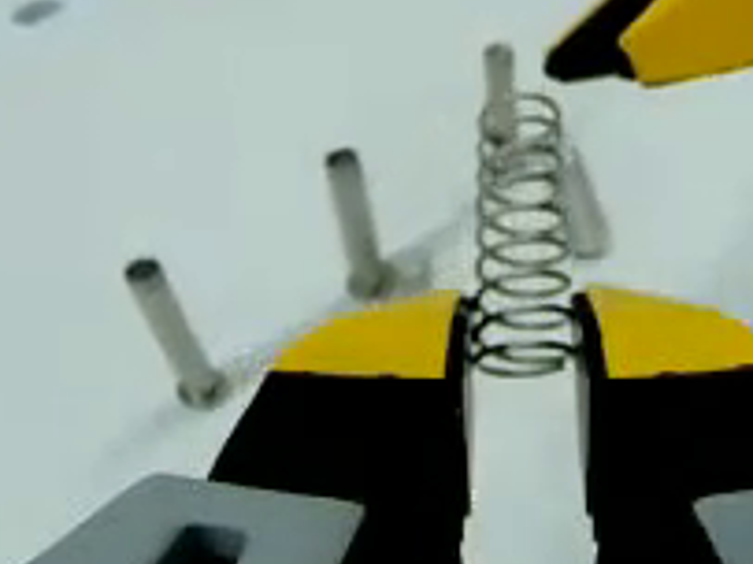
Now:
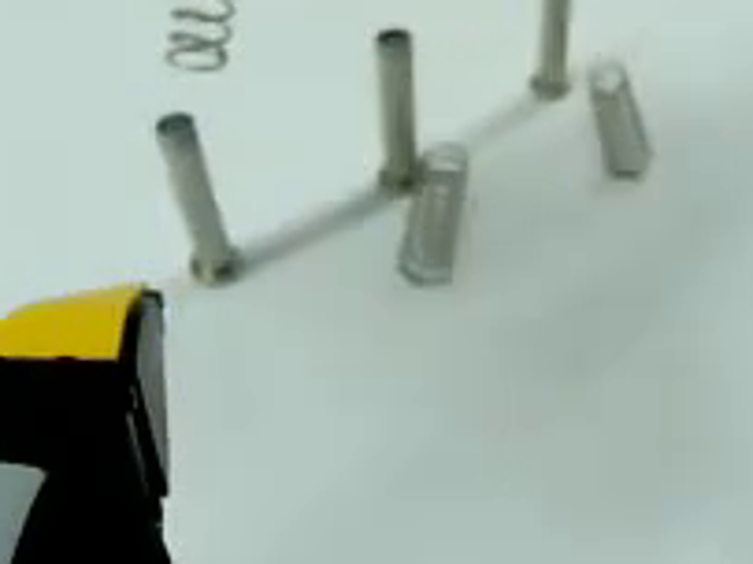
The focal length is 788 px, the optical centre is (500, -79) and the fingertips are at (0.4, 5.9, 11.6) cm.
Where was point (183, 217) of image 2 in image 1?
[164, 351]
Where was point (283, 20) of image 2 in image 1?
[233, 148]
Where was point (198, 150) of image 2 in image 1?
[169, 291]
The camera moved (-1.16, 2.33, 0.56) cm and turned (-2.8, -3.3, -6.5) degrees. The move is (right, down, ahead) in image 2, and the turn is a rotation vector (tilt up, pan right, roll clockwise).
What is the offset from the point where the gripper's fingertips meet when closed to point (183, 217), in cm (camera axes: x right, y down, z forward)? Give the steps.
In image 1: (164, 351)
Lens distortion: too large to triangulate
Estimated depth ≈ 19.8 cm
Right of the camera ≈ -8.9 cm
Down from the camera ≈ 8.3 cm
From the fingertips = (right, down, depth) - fingertips = (-8.9, 8.3, 19.8) - (0.4, 5.9, 11.6) = (-9.3, 2.4, 8.2) cm
Between the fingers? no
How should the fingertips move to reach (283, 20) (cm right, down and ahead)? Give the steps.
In image 1: (233, 148)
Lens distortion: too large to triangulate
Estimated depth ≈ 34.5 cm
Right of the camera ≈ -9.8 cm
Down from the camera ≈ 4.5 cm
From the fingertips = (right, down, depth) - fingertips = (-9.8, 4.5, 34.5) - (0.4, 5.9, 11.6) = (-10.2, -1.4, 22.9) cm
Between the fingers? no
